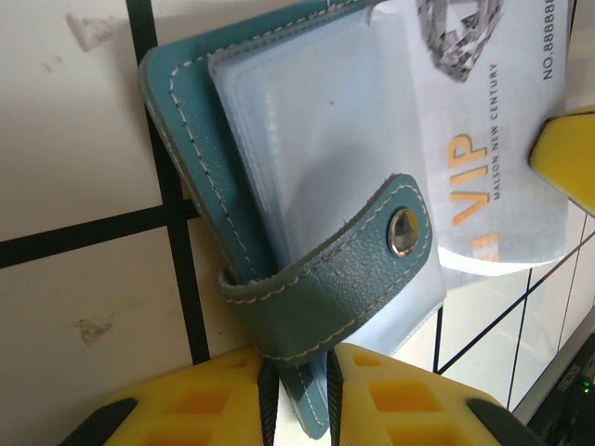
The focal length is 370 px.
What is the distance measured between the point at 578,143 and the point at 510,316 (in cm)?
14.1

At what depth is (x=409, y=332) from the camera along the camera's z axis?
0.364ft

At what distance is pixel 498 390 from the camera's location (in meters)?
0.227

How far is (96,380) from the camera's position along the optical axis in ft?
0.218

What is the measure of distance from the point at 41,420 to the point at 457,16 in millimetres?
120

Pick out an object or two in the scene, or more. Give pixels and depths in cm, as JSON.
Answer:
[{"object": "card", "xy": [484, 149], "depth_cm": 10.4}]

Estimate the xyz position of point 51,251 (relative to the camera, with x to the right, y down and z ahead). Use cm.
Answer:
(-3.9, 0.4, 5.7)

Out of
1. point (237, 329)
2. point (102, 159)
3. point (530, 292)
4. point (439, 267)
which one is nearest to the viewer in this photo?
point (102, 159)

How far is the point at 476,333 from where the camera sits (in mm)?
179

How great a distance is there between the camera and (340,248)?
0.066 m

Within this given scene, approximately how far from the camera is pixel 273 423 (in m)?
0.090

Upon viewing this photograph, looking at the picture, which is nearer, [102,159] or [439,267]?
[102,159]

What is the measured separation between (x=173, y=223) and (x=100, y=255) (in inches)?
0.53

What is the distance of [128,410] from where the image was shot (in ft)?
0.197

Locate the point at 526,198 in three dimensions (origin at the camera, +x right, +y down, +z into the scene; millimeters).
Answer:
(73, -8, 115)

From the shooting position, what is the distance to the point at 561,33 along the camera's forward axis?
95mm

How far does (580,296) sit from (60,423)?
15.24 inches

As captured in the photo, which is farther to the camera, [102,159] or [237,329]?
[237,329]
